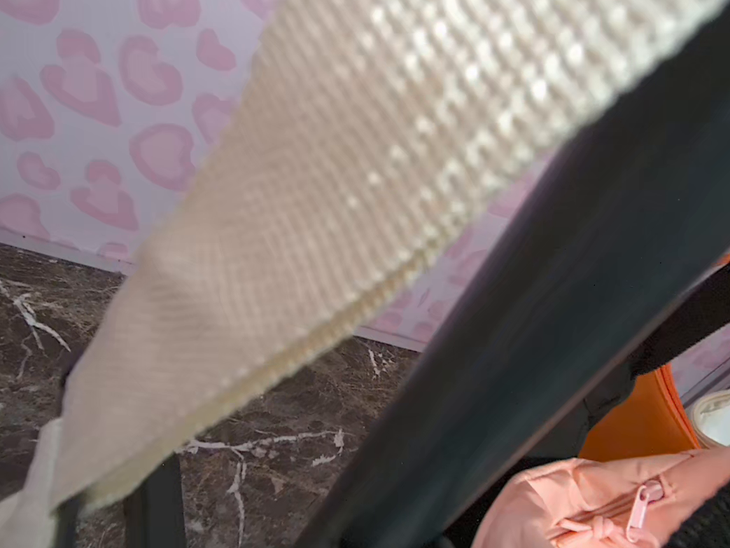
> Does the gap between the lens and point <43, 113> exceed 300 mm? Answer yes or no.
yes
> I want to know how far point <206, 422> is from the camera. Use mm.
approximately 73 mm
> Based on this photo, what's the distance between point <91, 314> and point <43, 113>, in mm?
approximately 191 mm
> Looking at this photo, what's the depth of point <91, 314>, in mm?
approximately 494 mm
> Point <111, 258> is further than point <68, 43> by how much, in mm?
approximately 111 mm
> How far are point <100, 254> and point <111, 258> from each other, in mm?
approximately 29 mm
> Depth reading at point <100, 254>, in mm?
approximately 577 mm
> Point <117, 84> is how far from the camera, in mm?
approximately 473 mm
